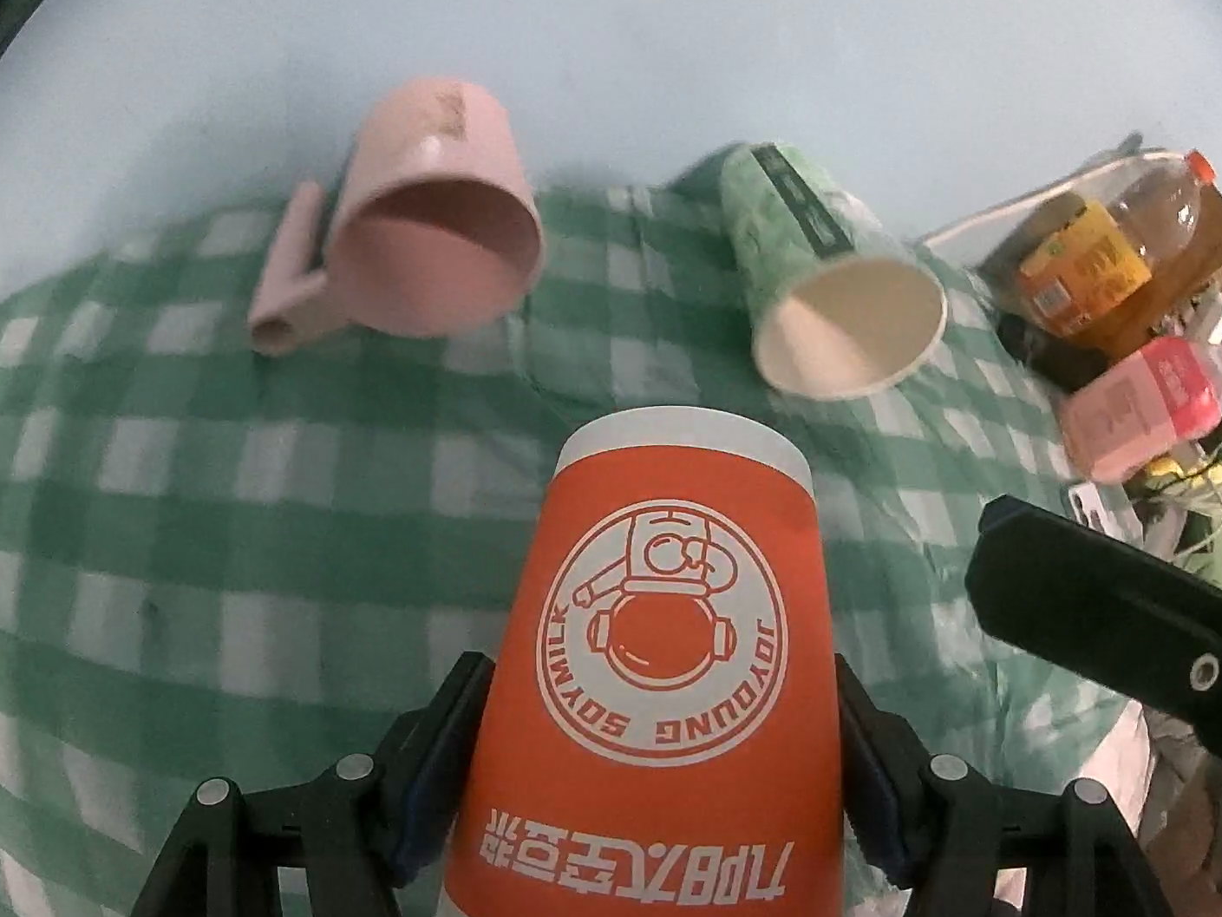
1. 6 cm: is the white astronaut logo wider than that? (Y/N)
N.
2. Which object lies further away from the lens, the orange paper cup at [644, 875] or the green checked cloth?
The green checked cloth.
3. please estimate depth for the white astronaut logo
7.7 cm.
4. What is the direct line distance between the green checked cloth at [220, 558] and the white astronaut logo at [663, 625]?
14.6 cm.
